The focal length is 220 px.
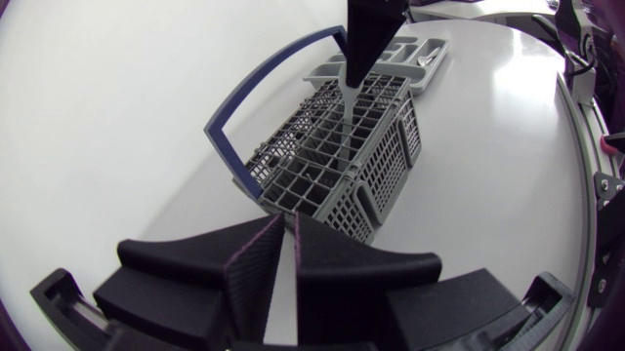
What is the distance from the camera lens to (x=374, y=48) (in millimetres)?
159

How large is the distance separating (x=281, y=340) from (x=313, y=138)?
0.795 feet

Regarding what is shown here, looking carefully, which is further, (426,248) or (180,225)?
(180,225)

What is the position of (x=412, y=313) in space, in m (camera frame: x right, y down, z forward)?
(0.021, 0.030, 0.031)

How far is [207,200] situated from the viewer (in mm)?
506

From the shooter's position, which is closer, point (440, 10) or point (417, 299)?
point (417, 299)

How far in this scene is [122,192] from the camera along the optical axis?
506 mm

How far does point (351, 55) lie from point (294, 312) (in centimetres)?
28.5

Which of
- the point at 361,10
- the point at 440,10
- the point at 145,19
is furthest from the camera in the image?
the point at 440,10

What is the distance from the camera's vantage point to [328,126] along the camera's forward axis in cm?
23.9

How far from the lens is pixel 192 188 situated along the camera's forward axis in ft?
1.952

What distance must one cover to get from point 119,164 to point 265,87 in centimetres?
58.0

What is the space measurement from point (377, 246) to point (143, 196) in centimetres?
67.0

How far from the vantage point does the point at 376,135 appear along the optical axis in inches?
8.17

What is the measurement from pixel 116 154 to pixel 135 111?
14.0 cm

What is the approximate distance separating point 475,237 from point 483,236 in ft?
0.038

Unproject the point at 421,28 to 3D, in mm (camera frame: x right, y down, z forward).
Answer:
(471, -521, 680)

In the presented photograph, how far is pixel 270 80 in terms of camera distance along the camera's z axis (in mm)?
806

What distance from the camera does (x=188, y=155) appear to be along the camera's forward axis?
649 millimetres

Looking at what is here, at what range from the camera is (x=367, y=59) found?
6.65 inches

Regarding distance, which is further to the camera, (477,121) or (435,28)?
(435,28)

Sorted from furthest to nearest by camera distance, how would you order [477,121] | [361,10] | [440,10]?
[440,10] → [477,121] → [361,10]

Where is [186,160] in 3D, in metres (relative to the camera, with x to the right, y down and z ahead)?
(-0.378, 0.004, 0.645)
